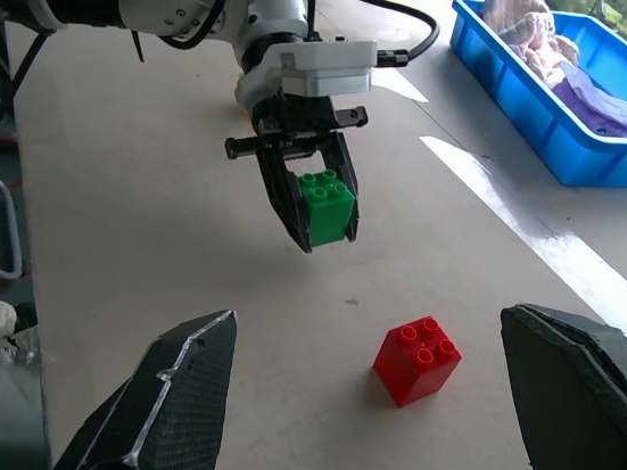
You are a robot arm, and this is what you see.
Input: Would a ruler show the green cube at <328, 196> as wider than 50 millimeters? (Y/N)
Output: N
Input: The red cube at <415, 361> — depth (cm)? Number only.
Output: 23.0
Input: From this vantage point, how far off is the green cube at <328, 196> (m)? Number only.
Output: 0.283
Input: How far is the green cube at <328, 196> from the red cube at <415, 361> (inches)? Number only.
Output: 4.6
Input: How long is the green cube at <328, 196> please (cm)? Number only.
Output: 4.6
